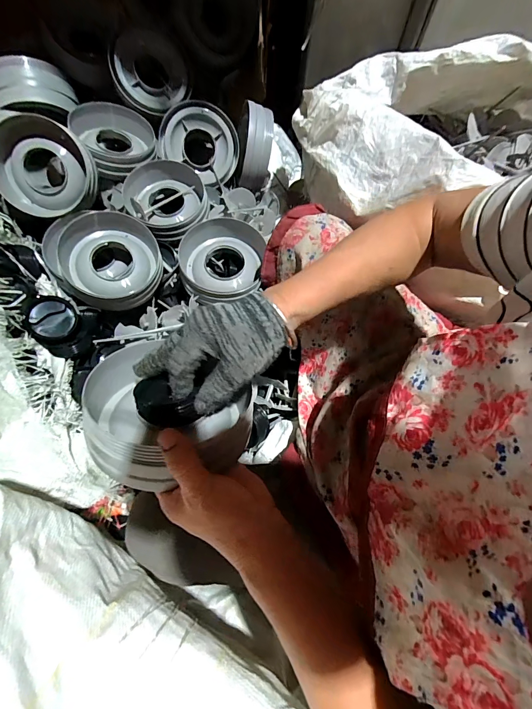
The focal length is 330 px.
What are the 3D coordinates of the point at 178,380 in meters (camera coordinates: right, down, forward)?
(-0.077, 0.023, 0.292)

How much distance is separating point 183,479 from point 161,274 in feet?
1.543

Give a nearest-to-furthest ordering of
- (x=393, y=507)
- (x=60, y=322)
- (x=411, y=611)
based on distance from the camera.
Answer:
(x=411, y=611)
(x=393, y=507)
(x=60, y=322)

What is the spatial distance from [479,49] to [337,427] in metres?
0.631

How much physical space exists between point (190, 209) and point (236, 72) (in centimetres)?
32.7

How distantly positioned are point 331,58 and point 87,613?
3.918 feet

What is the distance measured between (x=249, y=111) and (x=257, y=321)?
616 millimetres

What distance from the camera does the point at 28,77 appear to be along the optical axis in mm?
653

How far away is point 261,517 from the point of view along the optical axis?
0.815ft

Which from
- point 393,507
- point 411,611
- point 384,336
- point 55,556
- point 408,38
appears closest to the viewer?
point 411,611

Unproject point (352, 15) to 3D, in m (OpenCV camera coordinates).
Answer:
(0.215, -0.841, 0.815)

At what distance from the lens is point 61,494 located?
0.413 m

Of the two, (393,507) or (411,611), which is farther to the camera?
(393,507)

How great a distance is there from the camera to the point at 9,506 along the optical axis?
0.892ft

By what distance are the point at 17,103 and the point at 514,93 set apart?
0.940 m

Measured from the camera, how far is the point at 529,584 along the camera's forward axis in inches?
5.79

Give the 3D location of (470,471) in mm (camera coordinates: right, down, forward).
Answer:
(134, 77, 216)

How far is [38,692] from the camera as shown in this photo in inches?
8.72

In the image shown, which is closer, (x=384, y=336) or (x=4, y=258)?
(x=384, y=336)

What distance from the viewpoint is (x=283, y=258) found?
1.622ft

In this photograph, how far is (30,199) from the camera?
2.012ft

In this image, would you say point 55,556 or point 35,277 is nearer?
point 55,556

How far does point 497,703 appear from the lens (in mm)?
147
